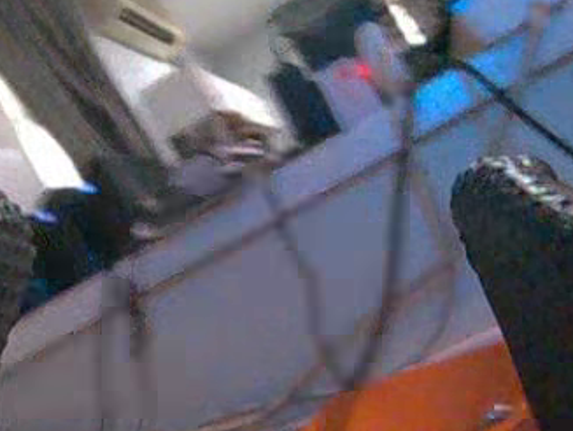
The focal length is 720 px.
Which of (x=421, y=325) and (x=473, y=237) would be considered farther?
(x=421, y=325)

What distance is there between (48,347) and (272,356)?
20.8cm

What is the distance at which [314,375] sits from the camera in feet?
1.938

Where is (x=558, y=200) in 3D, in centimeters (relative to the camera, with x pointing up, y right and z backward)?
(0.2, 3.1, -8.6)

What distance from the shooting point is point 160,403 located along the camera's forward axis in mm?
624

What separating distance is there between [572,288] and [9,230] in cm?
6.9

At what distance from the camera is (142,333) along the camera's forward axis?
61.7 cm

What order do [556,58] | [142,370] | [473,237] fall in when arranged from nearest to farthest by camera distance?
[473,237] → [556,58] → [142,370]

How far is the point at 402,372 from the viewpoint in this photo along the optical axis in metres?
0.498

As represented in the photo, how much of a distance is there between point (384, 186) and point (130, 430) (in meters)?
0.310

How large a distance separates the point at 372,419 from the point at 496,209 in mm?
417

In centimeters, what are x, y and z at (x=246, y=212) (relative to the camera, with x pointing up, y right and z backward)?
(0.3, -3.4, -58.2)

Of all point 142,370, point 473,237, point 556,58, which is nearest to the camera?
point 473,237

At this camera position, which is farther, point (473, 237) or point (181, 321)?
point (181, 321)

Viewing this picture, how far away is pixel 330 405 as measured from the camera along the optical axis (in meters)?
0.508

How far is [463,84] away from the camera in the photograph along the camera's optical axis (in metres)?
0.545

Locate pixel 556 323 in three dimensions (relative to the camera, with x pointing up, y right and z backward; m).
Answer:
(-0.011, 0.029, -0.082)

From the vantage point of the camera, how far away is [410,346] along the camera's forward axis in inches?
22.98

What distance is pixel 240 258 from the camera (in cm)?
59.7

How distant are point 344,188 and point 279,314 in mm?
117

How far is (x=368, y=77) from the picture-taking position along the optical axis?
60.1 centimetres

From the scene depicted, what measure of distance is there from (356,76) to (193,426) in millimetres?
333
